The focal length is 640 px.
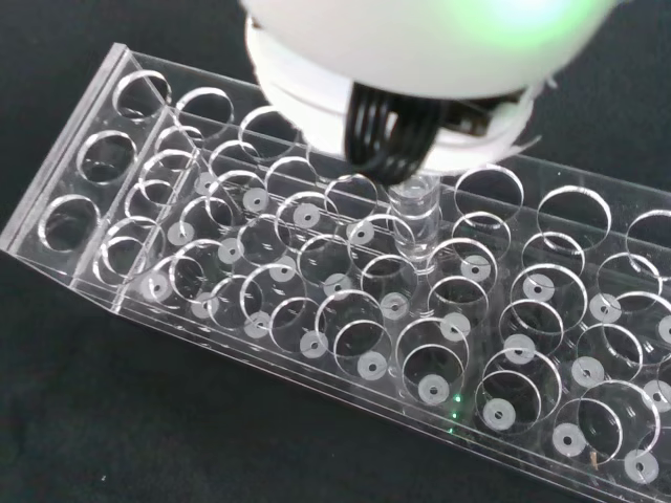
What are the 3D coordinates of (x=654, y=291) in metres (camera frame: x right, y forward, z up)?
(0.114, 0.233, -0.014)

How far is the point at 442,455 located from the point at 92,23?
0.262 m

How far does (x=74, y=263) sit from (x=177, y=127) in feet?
0.227

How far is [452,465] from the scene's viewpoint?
8.82 inches

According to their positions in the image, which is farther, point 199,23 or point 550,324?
point 199,23

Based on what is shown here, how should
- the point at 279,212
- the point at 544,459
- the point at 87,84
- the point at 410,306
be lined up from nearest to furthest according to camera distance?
the point at 544,459, the point at 410,306, the point at 279,212, the point at 87,84

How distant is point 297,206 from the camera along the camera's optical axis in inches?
10.46

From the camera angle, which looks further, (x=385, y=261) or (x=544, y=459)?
(x=385, y=261)

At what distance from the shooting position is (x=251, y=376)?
0.805ft

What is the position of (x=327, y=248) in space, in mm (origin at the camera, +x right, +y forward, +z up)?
(-4, 258, 1)

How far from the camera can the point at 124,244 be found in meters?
0.252

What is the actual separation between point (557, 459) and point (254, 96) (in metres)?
0.158

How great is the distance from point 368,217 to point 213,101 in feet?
0.245

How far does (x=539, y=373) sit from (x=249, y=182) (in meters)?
0.138

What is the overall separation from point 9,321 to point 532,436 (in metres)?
0.211

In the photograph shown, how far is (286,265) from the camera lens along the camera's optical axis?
0.258 m

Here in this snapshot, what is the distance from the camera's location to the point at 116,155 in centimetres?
22.6

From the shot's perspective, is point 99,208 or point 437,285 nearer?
point 99,208

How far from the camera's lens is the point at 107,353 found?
257 mm

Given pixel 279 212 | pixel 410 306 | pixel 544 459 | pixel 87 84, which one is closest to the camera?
pixel 544 459

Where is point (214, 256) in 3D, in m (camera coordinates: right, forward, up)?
(-0.051, 0.263, -0.002)

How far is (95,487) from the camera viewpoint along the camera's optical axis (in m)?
0.239

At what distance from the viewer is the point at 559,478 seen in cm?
21.7
